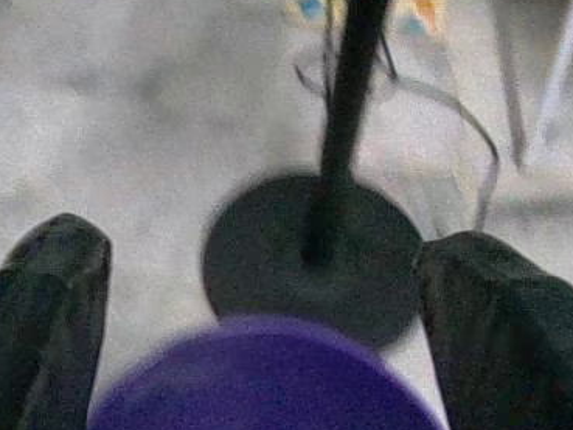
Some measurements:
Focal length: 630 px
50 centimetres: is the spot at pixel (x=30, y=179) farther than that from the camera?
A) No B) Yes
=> B
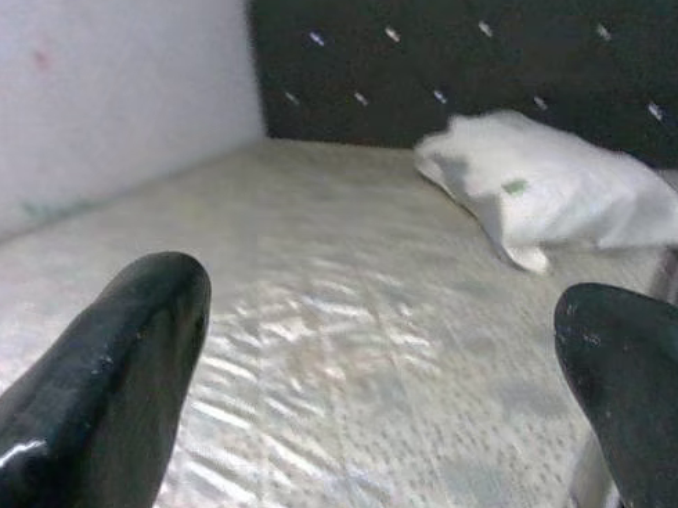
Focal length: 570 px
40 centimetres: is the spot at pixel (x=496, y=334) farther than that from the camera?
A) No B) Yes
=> B
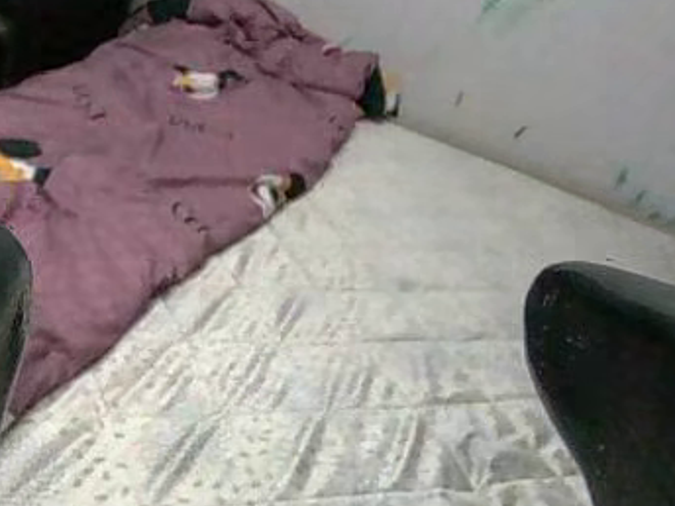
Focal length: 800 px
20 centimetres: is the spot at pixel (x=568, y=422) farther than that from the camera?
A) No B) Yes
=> A
